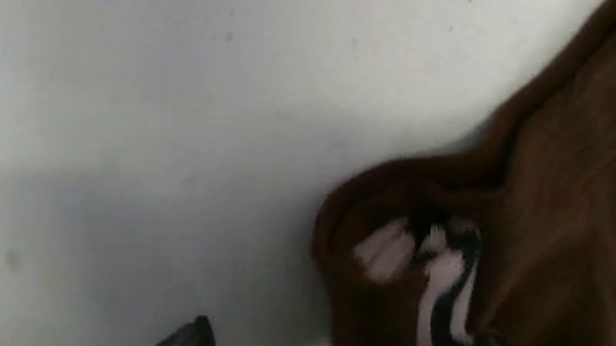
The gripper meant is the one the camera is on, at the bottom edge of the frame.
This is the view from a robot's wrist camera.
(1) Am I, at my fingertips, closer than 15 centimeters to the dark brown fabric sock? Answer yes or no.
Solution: Yes
